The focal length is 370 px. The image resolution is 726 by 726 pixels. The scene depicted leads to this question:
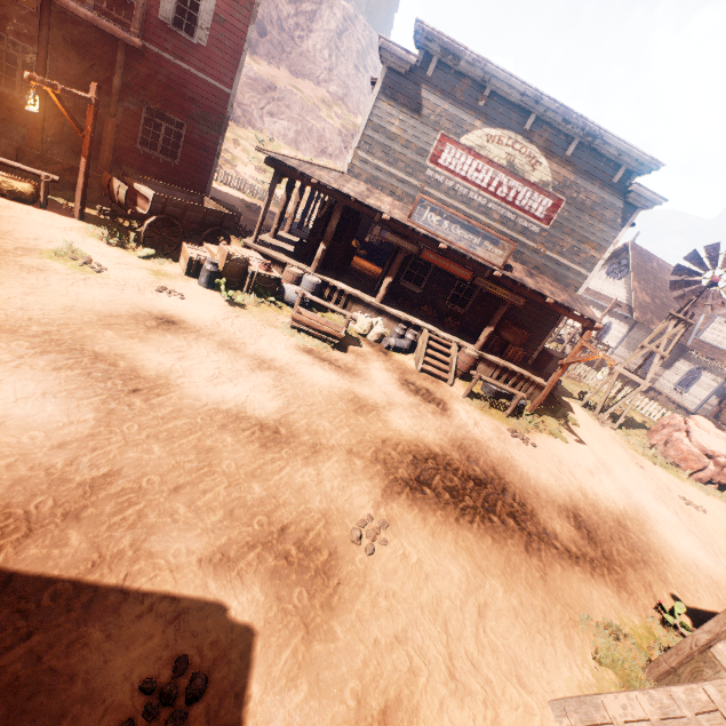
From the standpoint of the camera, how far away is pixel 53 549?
3389 millimetres

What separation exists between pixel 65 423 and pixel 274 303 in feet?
23.3

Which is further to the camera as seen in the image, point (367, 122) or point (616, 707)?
point (367, 122)

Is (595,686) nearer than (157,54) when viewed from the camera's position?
Yes

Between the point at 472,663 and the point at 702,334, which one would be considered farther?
the point at 702,334

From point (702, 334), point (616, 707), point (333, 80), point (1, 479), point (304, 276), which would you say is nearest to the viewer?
point (1, 479)

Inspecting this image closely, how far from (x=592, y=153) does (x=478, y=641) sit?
47.5ft

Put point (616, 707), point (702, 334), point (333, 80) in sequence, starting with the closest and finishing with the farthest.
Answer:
point (616, 707)
point (702, 334)
point (333, 80)

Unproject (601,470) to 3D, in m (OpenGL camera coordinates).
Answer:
(7.40, -3.34, -11.31)

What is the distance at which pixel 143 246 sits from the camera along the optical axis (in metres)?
10.3

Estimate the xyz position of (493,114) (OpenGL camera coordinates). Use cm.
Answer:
(428, 813, -1202)

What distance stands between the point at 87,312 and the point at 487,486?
27.8ft

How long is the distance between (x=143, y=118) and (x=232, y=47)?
4.11 metres

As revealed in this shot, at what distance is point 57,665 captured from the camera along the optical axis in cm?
277

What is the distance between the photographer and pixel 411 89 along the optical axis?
1188cm

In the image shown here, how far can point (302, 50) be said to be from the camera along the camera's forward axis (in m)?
59.6

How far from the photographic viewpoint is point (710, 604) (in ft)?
24.6

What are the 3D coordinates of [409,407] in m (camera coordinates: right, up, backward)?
(1.18, -1.14, -9.25)

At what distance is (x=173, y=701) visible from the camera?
285 cm

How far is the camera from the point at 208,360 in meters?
7.08

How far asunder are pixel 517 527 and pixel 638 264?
32777 mm

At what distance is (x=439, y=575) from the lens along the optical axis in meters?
5.10

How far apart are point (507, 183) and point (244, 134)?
36.2 meters
